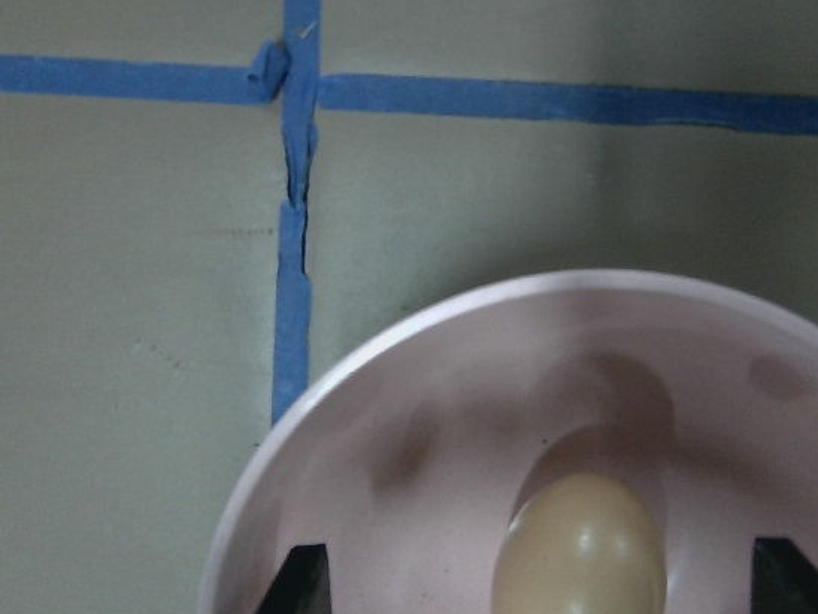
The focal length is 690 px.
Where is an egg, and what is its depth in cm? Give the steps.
Location: (578, 592)
Opposite edges: (494, 570), (664, 570)
Span in the image = 664 − 494 = 170 px
True span ≈ 4.1 cm
Depth = focal length × true span / span in the image = 690 × 4.1 / 170 = 16.6 cm
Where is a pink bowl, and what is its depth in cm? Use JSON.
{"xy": [751, 428], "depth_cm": 16.7}
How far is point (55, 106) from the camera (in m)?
0.188
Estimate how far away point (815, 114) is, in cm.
18.4
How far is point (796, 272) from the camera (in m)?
0.189
